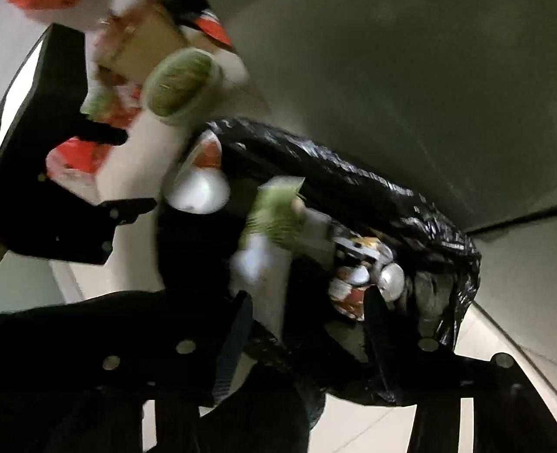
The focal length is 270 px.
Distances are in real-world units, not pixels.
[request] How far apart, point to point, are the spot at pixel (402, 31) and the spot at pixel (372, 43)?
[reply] 3.3 cm
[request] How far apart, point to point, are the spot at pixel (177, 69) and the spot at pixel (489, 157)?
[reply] 97.0 cm
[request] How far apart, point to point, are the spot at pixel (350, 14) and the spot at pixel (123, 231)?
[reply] 87.5 cm
